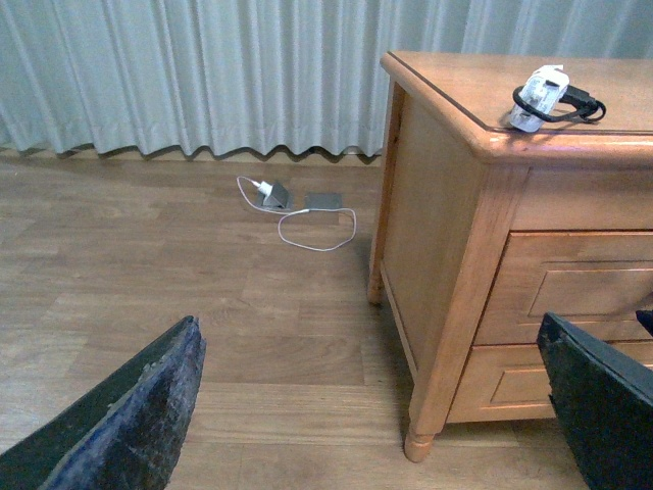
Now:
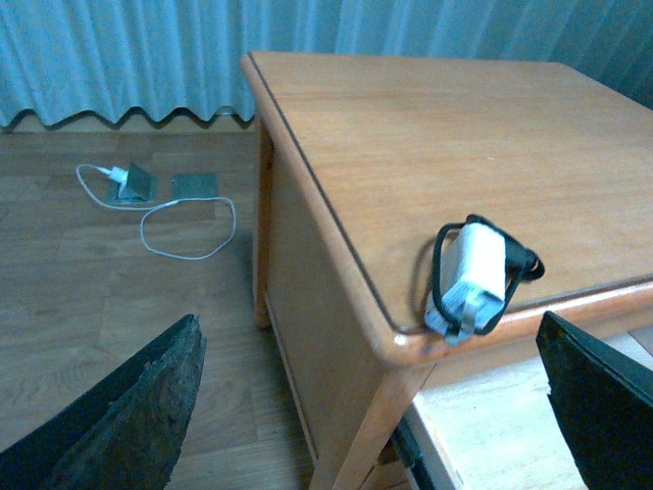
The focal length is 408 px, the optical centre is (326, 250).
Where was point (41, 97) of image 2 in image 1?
[216, 134]
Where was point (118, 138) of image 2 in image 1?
[266, 166]
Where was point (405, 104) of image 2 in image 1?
[509, 72]
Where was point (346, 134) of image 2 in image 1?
[460, 78]
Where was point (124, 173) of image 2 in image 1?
[270, 186]
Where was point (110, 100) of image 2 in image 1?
[264, 137]
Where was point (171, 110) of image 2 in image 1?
[309, 147]
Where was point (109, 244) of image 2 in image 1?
[254, 235]
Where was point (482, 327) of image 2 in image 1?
[546, 111]
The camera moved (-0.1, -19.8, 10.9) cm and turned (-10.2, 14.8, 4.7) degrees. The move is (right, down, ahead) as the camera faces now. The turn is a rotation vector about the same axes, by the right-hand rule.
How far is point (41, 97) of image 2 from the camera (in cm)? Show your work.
In image 1: (216, 134)
Lens distortion: small
Without the rotation = (216, 134) rotated by (10.2, -14.8, -4.7) degrees = (63, 46)
Parallax in y = 46 - 97 = -51 px
Pixels from centre = 46 - 250 = -204 px
Depth = (focal length × move down - pixels from centre × move ahead) / parallax = (408 × (-19.8) - (-204) × 10.9) / (-51) = (-8078.4 - (-2223.6)) / (-51) = -5854.8 / (-51) = 114.8 cm
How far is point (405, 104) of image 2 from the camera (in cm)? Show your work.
In image 1: (509, 72)
Lens distortion: small
Without the rotation = (509, 72) rotated by (10.2, -14.8, -4.7) degrees = (387, -16)
Parallax in y = -16 - 104 = -120 px
Pixels from centre = -16 - 250 = -266 px
Depth = (focal length × move down - pixels from centre × move ahead) / parallax = (408 × (-19.8) - (-266) × 10.9) / (-120) = (-8078.4 - (-2899.4)) / (-120) = -5179 / (-120) = 43.2 cm
